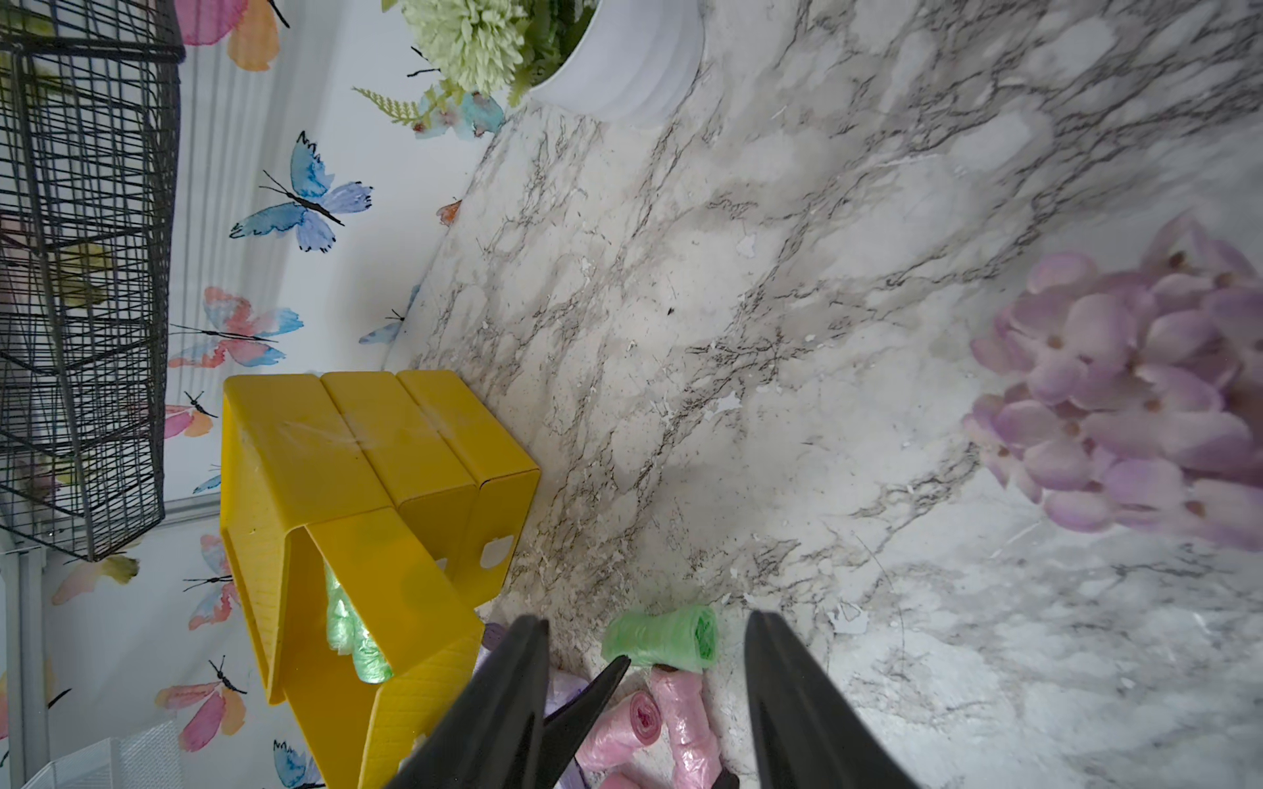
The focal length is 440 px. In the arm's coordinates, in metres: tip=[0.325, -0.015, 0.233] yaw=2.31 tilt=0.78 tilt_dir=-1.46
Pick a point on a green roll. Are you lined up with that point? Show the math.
Green roll: pixel (673, 639)
Going straight down, the gripper lands at: (869, 469)
Gap right in the picture ≈ -0.125 m
Gap up in the picture ≈ -0.132 m
Picture right, in the arm's axes = (cos(yaw), sin(yaw)) = (cos(2.31), sin(2.31)) = (-0.674, 0.739)
Picture up, in the arm's axes = (-sin(yaw), cos(yaw)) = (-0.739, -0.674)
Move = gap right * picture right + gap up * picture up = -0.125 * (-0.674, 0.739) + (-0.132) * (-0.739, -0.674) = (0.182, -0.003) m
Target = tip + move = (0.325, -0.015) + (0.182, -0.003) = (0.507, -0.018) m
Length of the move = sqrt(0.182^2 + (-0.003)^2) = 0.182 m
Lined up (within 0.02 m)? 0.182 >= 0.02, so no
